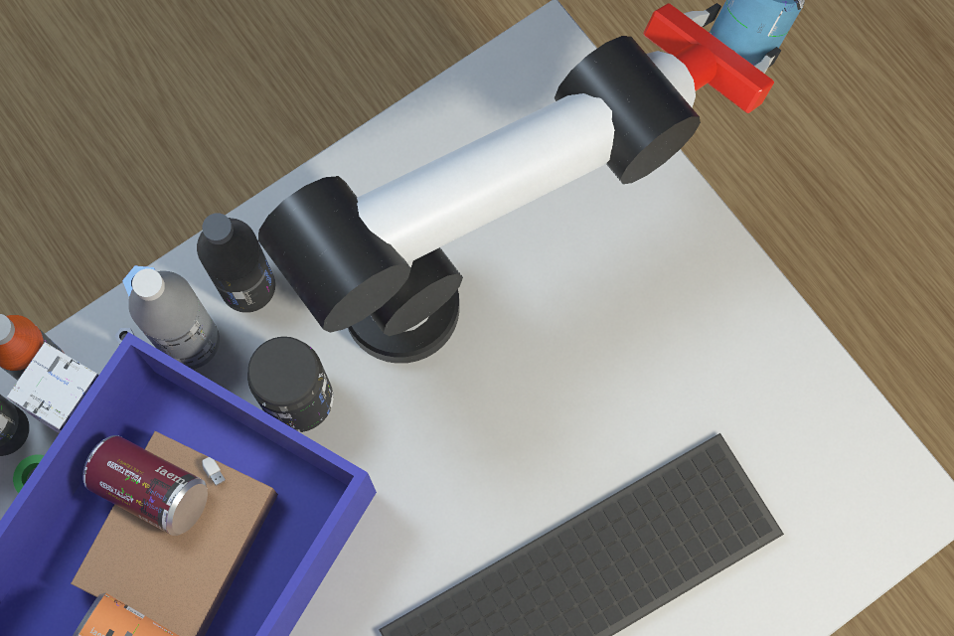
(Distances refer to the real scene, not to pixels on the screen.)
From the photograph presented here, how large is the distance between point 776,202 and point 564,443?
1.052 metres

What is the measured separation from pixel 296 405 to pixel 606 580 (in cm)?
38.4

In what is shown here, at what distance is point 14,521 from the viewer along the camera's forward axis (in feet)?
4.968

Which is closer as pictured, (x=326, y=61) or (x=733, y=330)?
(x=733, y=330)

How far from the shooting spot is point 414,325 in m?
1.572

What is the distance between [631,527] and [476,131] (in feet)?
1.658

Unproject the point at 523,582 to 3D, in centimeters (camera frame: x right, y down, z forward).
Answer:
(5.0, 28.7, 158.8)

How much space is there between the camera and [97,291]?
2.513 m

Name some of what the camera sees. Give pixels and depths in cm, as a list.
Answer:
- box (52,387): 154.8 cm
- can (145,485): 153.3 cm

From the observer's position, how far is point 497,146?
1.419 m

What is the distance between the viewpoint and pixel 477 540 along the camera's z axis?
1.616 m

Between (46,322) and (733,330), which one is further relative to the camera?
(46,322)

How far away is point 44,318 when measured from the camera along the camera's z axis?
2.501 m

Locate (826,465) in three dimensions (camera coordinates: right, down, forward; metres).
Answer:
(0.389, 0.165, 1.635)

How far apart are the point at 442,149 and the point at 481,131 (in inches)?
2.03

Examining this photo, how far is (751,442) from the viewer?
1.644 metres

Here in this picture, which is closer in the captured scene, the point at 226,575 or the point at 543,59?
the point at 226,575

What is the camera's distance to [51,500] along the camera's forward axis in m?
1.579
